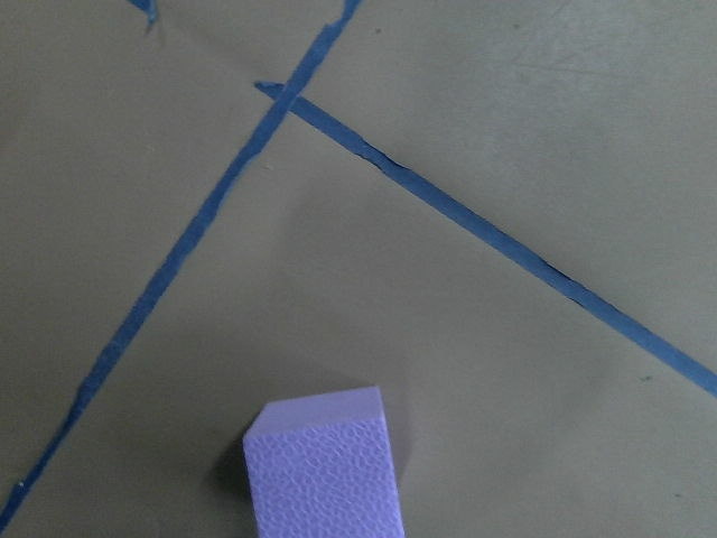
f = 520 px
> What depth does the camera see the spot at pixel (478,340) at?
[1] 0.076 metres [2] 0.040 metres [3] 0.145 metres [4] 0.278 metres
4
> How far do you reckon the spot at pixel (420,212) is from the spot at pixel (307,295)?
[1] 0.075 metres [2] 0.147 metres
1
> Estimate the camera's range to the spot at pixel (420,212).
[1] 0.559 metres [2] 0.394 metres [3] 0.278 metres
3
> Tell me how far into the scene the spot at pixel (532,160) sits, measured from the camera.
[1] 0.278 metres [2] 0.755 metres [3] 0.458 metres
1
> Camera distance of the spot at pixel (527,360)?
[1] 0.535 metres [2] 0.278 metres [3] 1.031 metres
2
